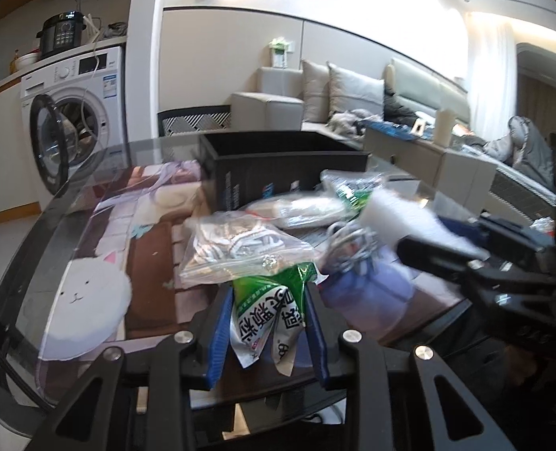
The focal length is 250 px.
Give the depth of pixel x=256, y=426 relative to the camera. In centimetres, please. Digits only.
9.3

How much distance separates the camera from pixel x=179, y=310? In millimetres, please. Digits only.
151

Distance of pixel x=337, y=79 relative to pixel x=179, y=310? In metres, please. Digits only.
1.639

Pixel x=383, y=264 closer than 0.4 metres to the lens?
yes

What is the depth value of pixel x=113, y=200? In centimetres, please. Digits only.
27.5

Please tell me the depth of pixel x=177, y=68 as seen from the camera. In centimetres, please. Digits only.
130.8

